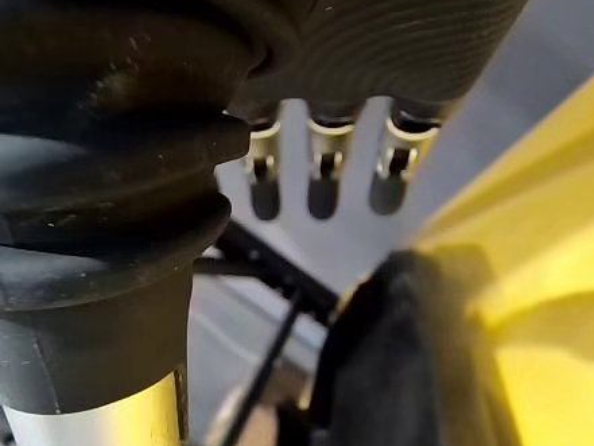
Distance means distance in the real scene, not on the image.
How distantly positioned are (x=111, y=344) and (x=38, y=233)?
1.9 cm

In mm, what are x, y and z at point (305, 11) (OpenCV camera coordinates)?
(1, -33, 69)

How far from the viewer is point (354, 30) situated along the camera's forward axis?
3.08 inches

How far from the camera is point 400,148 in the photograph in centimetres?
15.0

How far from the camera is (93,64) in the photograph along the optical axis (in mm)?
44

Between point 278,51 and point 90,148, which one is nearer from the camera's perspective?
point 90,148

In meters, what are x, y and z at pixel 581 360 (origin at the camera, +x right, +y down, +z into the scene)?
(0.109, 0.053, 0.158)

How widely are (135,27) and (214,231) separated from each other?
0.095 feet

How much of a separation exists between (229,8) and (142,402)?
0.06m

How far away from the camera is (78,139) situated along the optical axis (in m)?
0.04

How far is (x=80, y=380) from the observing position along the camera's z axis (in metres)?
0.06

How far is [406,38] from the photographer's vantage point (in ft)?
0.27

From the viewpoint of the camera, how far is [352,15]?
0.07 m

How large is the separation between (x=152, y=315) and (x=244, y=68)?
0.04 m

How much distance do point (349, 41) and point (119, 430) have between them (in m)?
0.08

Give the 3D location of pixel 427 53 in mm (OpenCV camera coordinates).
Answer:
(26, -33, 87)

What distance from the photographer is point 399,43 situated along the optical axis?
83mm

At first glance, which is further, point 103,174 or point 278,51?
point 278,51

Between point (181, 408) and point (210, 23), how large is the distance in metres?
0.07

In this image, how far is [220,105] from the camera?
0.06 m
